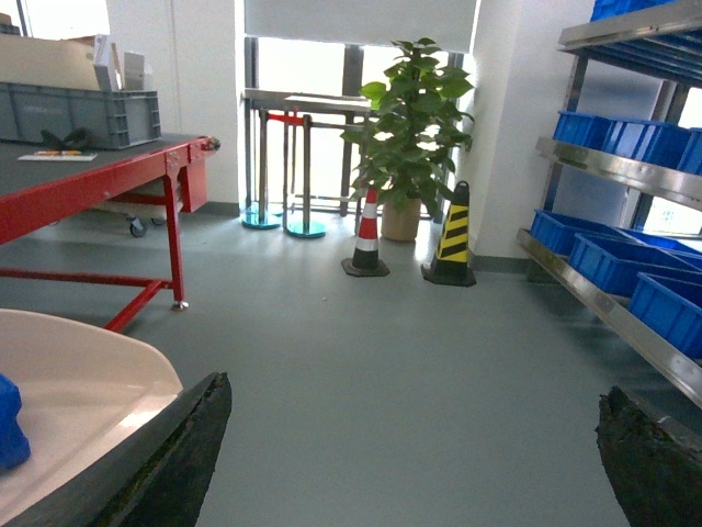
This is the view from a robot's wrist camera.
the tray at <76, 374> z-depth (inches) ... 11.4
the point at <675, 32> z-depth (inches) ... 62.8
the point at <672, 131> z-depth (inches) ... 64.6
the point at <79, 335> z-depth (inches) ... 11.5
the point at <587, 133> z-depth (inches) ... 83.7
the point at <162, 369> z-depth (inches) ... 11.6
